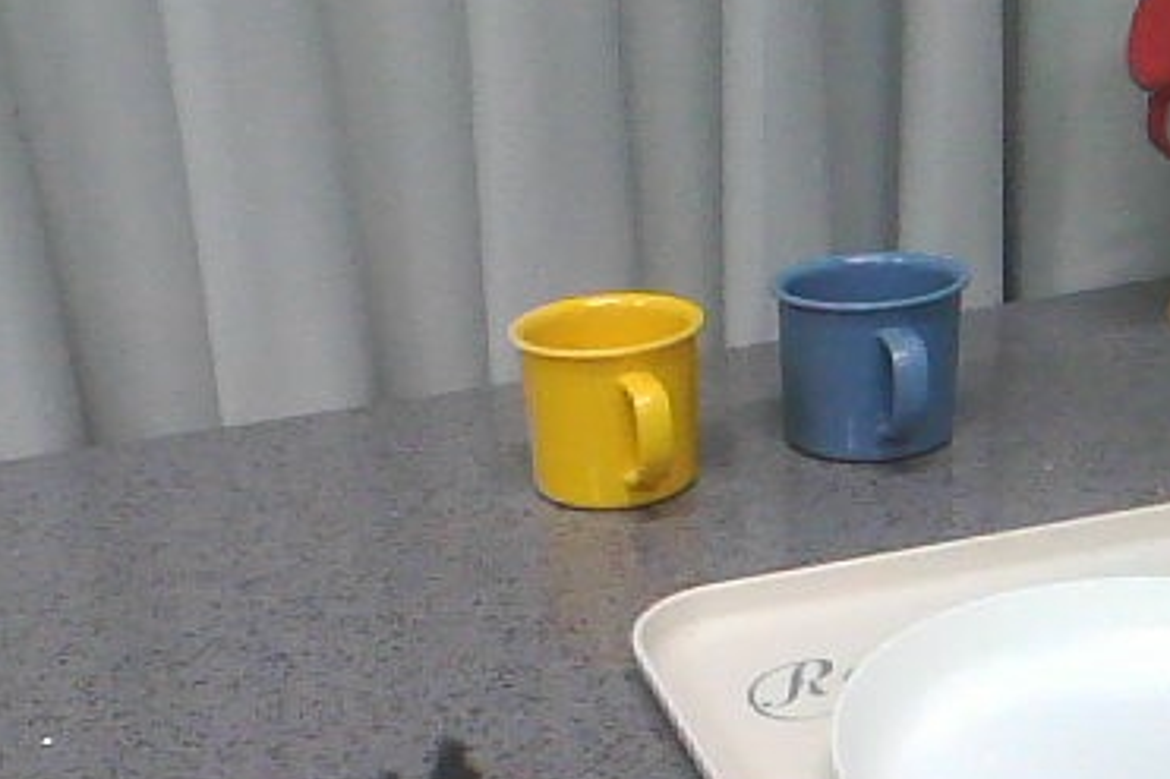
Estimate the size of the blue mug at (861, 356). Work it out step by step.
True size ≈ 6.9 cm
Opposite edges: (780, 356), (957, 356)
Size in the image = 957 - 780 = 177 px
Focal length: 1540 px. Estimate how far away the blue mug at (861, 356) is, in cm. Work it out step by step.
Depth = focal length * true size / size in the image = 1540 * 6.9 / 177 = 60.0 cm
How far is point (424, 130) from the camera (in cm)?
73.9
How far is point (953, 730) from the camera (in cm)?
44.3
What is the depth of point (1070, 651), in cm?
46.3
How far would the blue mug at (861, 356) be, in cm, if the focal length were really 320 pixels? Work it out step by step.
Depth = focal length * true size / size in the image = 320 * 6.9 / 177 = 12.5 cm
